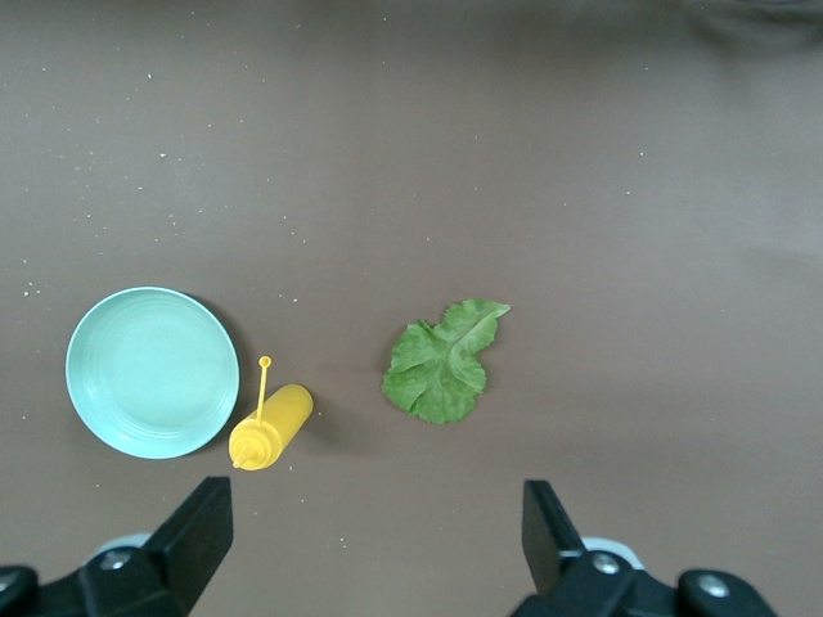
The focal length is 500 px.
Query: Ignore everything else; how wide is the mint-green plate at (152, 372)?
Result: 19.6 cm
